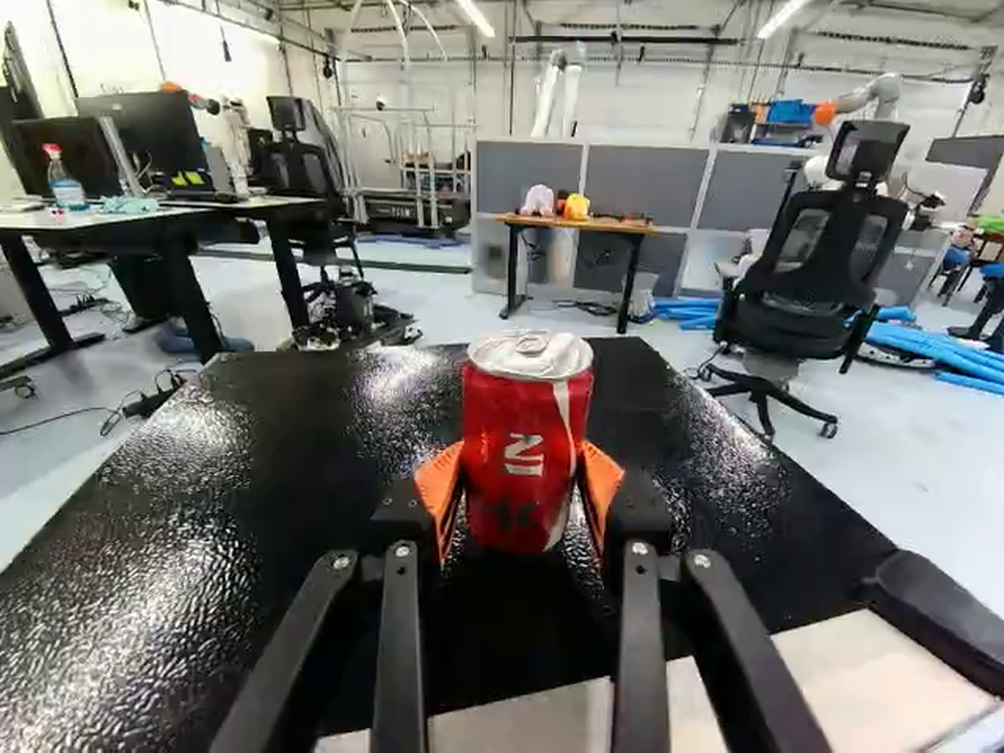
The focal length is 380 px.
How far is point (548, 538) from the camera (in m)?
0.192
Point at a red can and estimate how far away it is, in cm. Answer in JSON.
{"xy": [527, 380], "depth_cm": 15.1}
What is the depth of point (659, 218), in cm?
278.8
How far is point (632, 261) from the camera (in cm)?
258.5
